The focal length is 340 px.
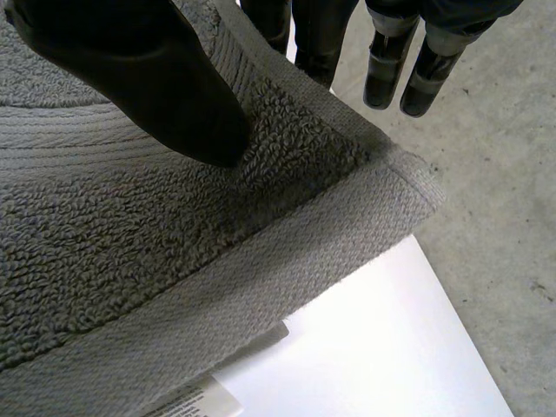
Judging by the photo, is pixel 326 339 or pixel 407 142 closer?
pixel 326 339

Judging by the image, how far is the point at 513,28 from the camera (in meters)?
0.46

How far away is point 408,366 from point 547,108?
0.38 m

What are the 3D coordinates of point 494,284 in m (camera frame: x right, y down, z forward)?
(0.302, 0.108, 0.466)

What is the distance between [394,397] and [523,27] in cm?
49.4

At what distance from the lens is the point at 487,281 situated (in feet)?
1.55

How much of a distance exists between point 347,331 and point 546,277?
32.9 cm

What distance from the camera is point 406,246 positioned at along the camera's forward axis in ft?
1.58

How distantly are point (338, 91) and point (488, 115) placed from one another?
0.26 metres

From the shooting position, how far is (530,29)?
45.0 centimetres

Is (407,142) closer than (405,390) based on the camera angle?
No

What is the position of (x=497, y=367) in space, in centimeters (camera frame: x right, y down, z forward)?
(30.3, 22.0, 46.1)

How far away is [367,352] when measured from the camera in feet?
0.91

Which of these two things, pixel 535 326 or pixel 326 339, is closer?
pixel 326 339

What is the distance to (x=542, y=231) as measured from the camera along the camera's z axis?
0.43 m

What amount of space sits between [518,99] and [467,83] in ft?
0.23

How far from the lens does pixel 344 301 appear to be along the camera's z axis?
0.953 feet

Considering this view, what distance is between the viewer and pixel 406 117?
0.55 m

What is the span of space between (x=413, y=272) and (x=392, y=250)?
4.6 centimetres

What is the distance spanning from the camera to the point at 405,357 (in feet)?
1.04

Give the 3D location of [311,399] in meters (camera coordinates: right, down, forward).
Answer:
(0.022, 0.118, 0.207)
